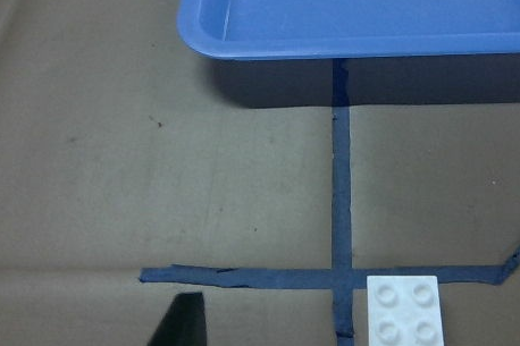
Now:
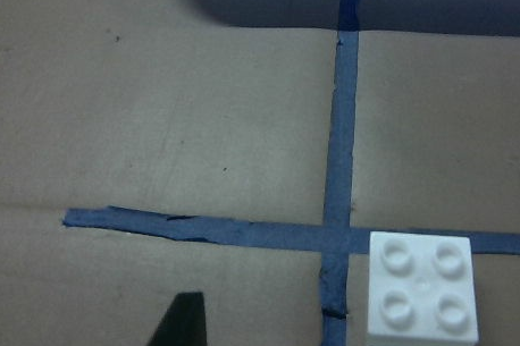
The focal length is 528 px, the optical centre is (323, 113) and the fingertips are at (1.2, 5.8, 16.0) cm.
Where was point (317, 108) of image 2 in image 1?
[321, 174]
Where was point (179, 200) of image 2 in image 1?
[224, 256]
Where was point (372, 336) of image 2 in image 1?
out of view
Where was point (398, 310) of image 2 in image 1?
[388, 331]
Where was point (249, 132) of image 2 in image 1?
[271, 197]
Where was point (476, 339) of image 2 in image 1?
out of view
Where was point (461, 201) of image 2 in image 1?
[432, 243]
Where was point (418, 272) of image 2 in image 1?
[401, 304]
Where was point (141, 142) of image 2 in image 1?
[189, 211]
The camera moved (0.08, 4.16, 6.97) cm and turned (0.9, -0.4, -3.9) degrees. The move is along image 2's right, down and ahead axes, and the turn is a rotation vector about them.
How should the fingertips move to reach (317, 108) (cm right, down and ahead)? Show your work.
Match in image 1: (321, 174)
Lens distortion: small
Without the rotation = (321, 174) rotated by (-0.9, 0.4, 3.9) degrees = (320, 182)
Parallax in y = 182 - 108 = 74 px
Pixels from centre = 182 - 113 = 69 px
Depth = (focal length * move down - pixels from centre * move ahead) / parallax = (528 * 4.16 - 69 * 6.97) / 74 = (2196.48 - 480.93) / 74 = 1715.55 / 74 = 23.2 cm
Right of the camera = (x - centre x) * depth / focal length = (317 - 323) * 23.2 / 528 = -0.3 cm
Down from the camera = (y - centre y) * depth / focal length = (108 - 113) * 23.2 / 528 = -0.2 cm
Offset = (right, down, depth) - fingertips = (-0.3, -0.2, 23.2) - (1.2, 5.8, 16.0) = (-1.5, -6.0, 7.2) cm
Between the fingers? no
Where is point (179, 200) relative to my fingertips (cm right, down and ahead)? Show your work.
Match in image 1: (224, 256)
Lens distortion: small
Without the rotation = (224, 256) rotated by (-0.9, 0.4, 3.9) degrees = (218, 258)
Parallax in y = 258 - 200 = 58 px
Pixels from centre = 258 - 113 = 145 px
Depth = (focal length * move down - pixels from centre * move ahead) / parallax = (528 * 4.16 - 145 * 6.97) / 58 = (2196.48 - 1010.65) / 58 = 1185.83 / 58 = 20.4 cm
Right of the camera = (x - centre x) * depth / focal length = (179 - 323) * 20.4 / 528 = -5.6 cm
Down from the camera = (y - centre y) * depth / focal length = (200 - 113) * 20.4 / 528 = 3.4 cm
Offset = (right, down, depth) - fingertips = (-5.6, 3.4, 20.4) - (1.2, 5.8, 16.0) = (-6.8, -2.4, 4.4) cm
Between the fingers? no
